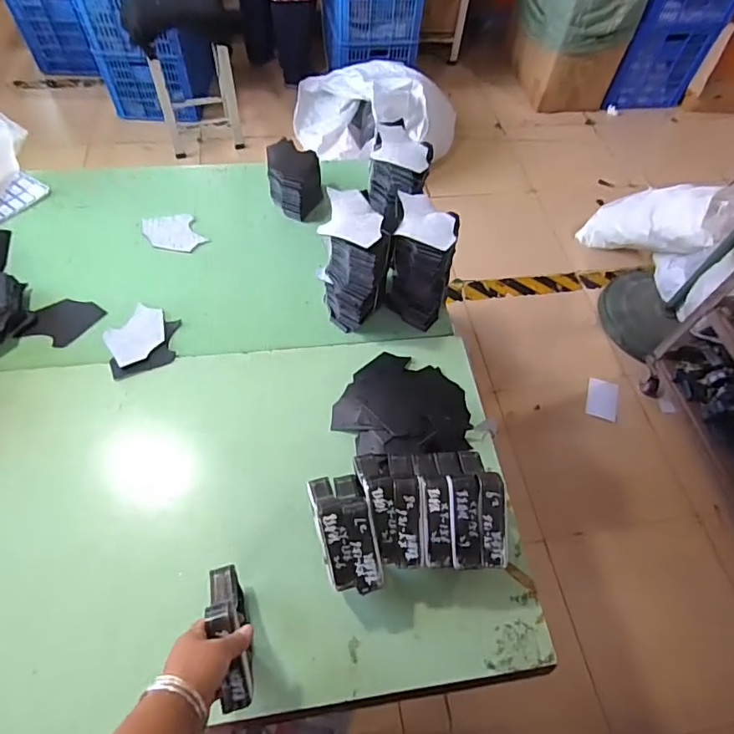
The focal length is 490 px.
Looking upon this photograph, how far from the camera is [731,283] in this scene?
127.3 cm

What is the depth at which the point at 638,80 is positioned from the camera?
7.576 ft

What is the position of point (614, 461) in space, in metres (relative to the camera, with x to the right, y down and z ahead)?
(0.834, 0.319, 1.655)

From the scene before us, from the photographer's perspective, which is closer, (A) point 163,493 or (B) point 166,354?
(A) point 163,493

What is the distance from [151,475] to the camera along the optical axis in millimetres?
733

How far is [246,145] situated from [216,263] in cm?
149.6

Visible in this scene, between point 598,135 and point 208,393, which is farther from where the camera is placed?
point 598,135

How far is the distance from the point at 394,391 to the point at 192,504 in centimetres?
34.6

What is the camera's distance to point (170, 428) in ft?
2.550

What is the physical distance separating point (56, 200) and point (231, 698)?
1002 mm

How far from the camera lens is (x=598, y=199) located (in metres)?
2.132

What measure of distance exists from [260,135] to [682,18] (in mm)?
1866

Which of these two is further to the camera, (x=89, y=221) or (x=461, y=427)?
(x=89, y=221)

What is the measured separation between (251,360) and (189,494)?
9.54 inches

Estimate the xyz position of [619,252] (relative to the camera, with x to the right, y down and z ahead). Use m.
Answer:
(1.070, -0.483, 2.083)

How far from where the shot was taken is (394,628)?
64.8 centimetres

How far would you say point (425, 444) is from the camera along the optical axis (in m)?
0.752

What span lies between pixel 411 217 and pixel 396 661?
0.640m

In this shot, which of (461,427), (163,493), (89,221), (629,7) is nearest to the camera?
(163,493)

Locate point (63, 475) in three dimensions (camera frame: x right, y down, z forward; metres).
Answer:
(-0.443, 0.158, 0.720)

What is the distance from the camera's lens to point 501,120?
94.35 inches

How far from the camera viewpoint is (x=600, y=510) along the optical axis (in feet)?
5.206

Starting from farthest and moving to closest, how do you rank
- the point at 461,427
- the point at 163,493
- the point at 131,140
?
the point at 131,140
the point at 461,427
the point at 163,493
